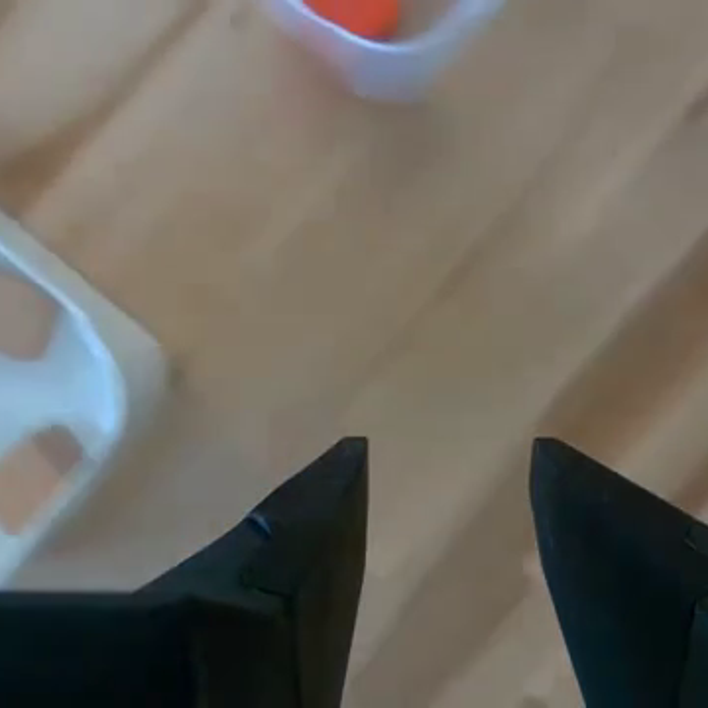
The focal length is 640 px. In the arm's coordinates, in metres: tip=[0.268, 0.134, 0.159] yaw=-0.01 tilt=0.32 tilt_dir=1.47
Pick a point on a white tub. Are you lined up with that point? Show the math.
White tub: at (105, 354)
Where the gripper would land: (414, 393)
Gap right in the image ≈ -0.104 m
Gap up in the image ≈ 0.019 m
Image right, in the arm's axes = (cos(yaw), sin(yaw)) = (cos(-0.01), sin(-0.01)) = (1.000, -0.010)
Image up, in the arm's axes = (-sin(yaw), cos(yaw)) = (0.010, 1.000)
Move = gap right · image right + gap up · image up = -0.104 · (1.000, -0.010) + 0.019 · (0.010, 1.000) = (-0.104, 0.020) m
Goal = tip + move = (0.268, 0.134) + (-0.104, 0.020) = (0.164, 0.154) m
Distance to move = √((-0.104)² + 0.020²) = 0.106 m
Lined up (within 0.02 m)? 0.106 ≥ 0.02, so no
